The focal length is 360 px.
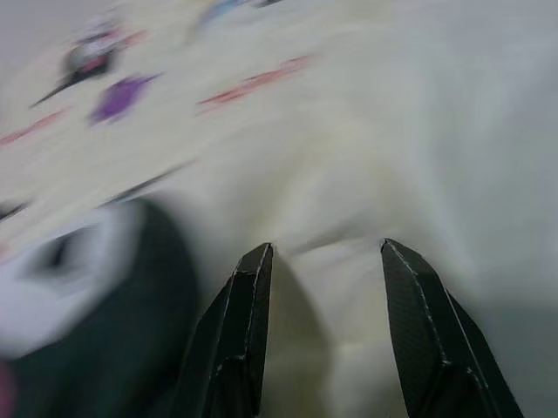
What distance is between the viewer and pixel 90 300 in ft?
0.34

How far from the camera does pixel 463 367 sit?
2.61 inches

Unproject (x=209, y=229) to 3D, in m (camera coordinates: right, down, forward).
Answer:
(-0.026, 0.007, 0.124)

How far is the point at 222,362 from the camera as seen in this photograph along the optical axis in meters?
0.07

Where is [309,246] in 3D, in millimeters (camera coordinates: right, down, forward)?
(9, 12, 119)

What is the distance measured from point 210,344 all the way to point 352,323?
49 mm

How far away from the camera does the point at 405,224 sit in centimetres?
11.6

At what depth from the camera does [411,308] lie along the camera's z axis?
83 millimetres

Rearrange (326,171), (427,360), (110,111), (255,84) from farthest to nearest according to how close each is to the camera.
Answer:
(110,111) → (255,84) → (326,171) → (427,360)

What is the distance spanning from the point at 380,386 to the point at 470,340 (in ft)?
0.11

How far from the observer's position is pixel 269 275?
4.00 inches

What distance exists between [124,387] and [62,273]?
0.05m

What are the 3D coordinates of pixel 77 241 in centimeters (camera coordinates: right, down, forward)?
(-7.2, 1.1, 12.3)

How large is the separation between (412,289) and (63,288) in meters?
0.10

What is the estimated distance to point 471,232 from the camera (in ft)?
0.36

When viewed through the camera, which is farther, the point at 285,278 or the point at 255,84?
the point at 255,84

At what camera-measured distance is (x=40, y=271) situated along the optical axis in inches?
4.68

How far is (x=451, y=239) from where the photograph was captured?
0.11m

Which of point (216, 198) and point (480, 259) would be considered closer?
point (480, 259)

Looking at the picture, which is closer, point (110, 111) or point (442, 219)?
point (442, 219)

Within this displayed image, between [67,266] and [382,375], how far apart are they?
0.341ft

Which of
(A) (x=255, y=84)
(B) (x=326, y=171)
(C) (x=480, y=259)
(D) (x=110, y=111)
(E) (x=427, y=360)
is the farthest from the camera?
(D) (x=110, y=111)
